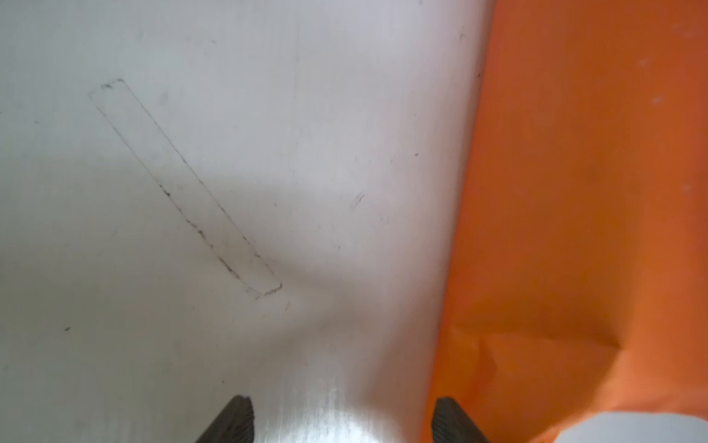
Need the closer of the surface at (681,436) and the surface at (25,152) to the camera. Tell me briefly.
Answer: It's the surface at (25,152).
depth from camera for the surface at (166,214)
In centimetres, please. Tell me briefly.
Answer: Roughly 11 cm from the viewpoint.
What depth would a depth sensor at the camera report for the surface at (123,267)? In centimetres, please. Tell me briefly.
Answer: Estimated at 10 cm.
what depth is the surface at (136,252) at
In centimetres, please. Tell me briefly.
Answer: Maybe 11 cm.
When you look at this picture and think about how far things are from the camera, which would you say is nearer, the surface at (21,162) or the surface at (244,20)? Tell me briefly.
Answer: The surface at (21,162), it seems.
